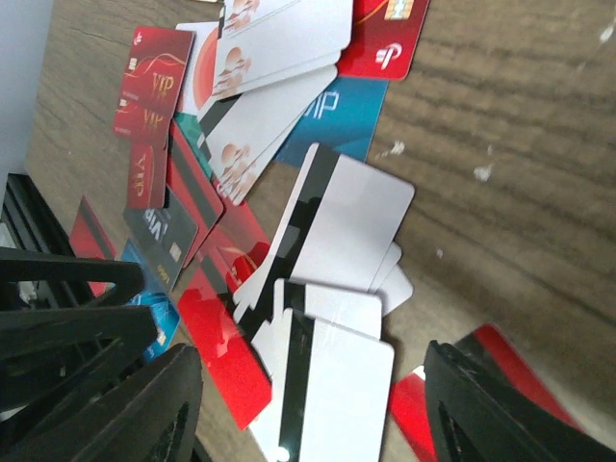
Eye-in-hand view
Which side of the white credit card at (311, 29), left or right in the camera view, faces away from the dark card at (164, 231)?
Answer: right
To shift the view from the dark card at (164, 231) toward the white credit card at (311, 29), should the camera pan left or right?
Answer: right
Moving at the same steady speed straight from the camera, which could the gripper reach first, the dark card at (164, 231) or the white credit card at (311, 29)?
Answer: the white credit card
Which of the white credit card at (311, 29) or the dark card at (164, 231) could the wrist camera touch with a longer straight move?
Answer: the dark card
